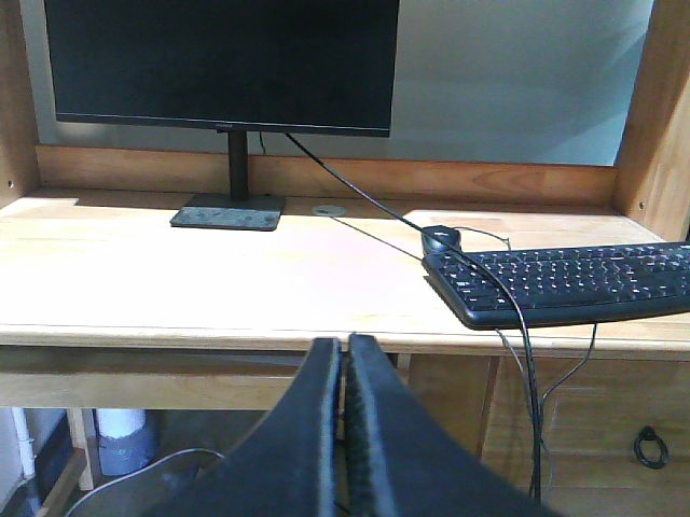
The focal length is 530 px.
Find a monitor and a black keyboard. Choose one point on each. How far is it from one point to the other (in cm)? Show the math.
Monitor: pixel (221, 65), depth ≈ 83.8 cm
Black keyboard: pixel (571, 282), depth ≈ 68.1 cm
Offset across the image ≈ 58.0 cm
Depth offset = 83.8 − 68.1 = 15.7 cm
Distance = √(offset across the image² + depth offset²) = √(58.0² + 15.7²) = 60.1 cm
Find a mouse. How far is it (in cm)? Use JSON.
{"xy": [441, 240], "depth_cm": 80.5}
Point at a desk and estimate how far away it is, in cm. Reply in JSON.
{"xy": [217, 280], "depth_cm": 69.8}
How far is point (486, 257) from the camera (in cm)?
73.0
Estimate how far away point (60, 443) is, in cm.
127.5
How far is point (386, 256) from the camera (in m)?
0.801
